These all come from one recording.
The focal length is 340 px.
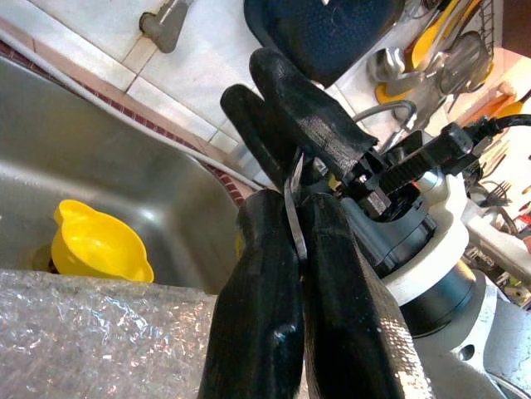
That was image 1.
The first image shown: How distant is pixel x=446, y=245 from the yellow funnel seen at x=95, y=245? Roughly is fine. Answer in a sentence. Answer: The distance of the yellow funnel seen at x=95, y=245 from pixel x=446, y=245 is about 43 centimetres.
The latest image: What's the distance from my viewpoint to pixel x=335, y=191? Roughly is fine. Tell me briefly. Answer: The camera sees pixel x=335, y=191 at a depth of 14 centimetres.
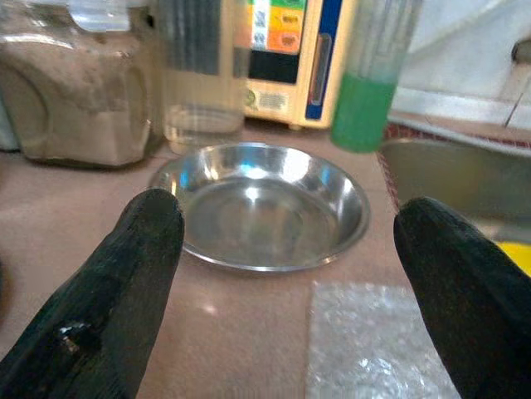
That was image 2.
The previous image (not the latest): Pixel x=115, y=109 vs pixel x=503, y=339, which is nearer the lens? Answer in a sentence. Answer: Pixel x=115, y=109 and pixel x=503, y=339 differ in depth, and the closer of them is pixel x=503, y=339.
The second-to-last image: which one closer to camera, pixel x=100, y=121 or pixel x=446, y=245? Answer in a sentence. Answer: Between pixel x=100, y=121 and pixel x=446, y=245, the one more in the foreground is pixel x=446, y=245.
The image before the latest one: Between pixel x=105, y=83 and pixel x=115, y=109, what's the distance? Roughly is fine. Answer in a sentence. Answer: In the real scene, pixel x=105, y=83 and pixel x=115, y=109 are separated by 7 centimetres, point to point.
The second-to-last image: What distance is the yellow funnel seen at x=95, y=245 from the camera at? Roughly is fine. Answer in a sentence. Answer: The distance from the camera to the yellow funnel seen at x=95, y=245 comes out to 44 centimetres.
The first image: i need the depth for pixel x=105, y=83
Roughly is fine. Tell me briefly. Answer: Pixel x=105, y=83 has a depth from the camera of 49 centimetres.
